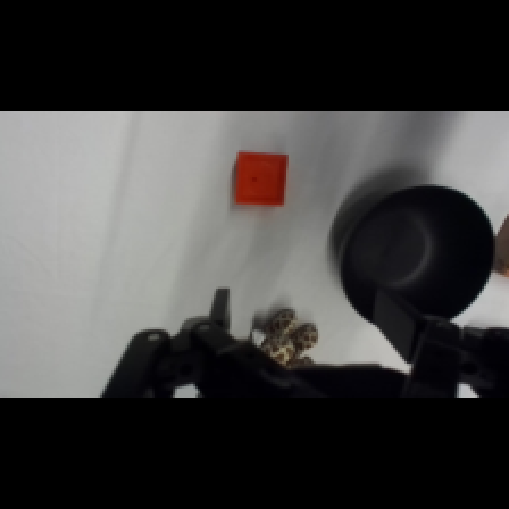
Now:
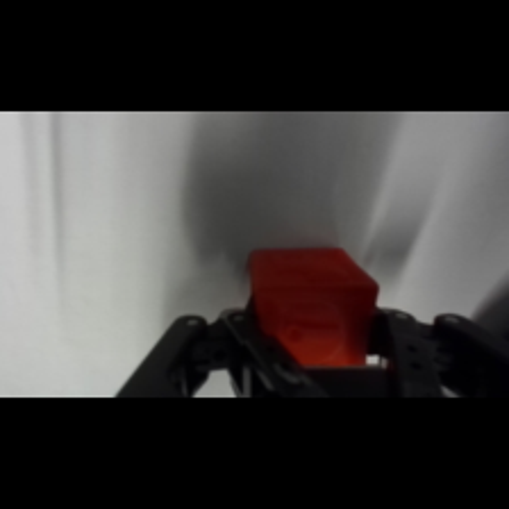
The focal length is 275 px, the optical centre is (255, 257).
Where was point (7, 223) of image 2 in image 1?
[119, 123]
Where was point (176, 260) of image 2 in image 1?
[198, 153]
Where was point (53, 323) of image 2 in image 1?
[127, 182]
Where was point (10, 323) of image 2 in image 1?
[104, 179]
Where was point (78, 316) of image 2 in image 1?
[142, 179]
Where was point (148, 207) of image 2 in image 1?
[190, 124]
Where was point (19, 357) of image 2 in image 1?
[103, 202]
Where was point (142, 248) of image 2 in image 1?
[183, 144]
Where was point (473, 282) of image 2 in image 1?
[341, 183]
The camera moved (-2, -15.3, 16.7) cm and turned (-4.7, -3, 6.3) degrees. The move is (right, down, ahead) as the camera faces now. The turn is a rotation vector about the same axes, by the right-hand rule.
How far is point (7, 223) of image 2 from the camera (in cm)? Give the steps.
In image 1: (119, 123)
Lens distortion: small
Corrected for the turn = (119, 123) rotated by (4.7, 3, -6.3) degrees = (116, 113)
Parallax in y = 113 - 223 = -110 px
Pixels from centre = 113 - 257 = -144 px
Depth = (focal length × move down - pixels from centre × move ahead) / parallax = (275 × (-15.3) - (-144) × 16.7) / (-110) = (-4207.5 - (-2404.8)) / (-110) = -1802.7 / (-110) = 16.4 cm
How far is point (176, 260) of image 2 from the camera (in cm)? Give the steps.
In image 1: (198, 153)
Lens distortion: small
Corrected for the turn = (198, 153) rotated by (4.7, 3, -6.3) degrees = (199, 134)
Parallax in y = 134 - 260 = -126 px
Pixels from centre = 134 - 257 = -123 px
Depth = (focal length × move down - pixels from centre × move ahead) / parallax = (275 × (-15.3) - (-123) × 16.7) / (-126) = (-4207.5 - (-2054.1)) / (-126) = -2153.4 / (-126) = 17.1 cm
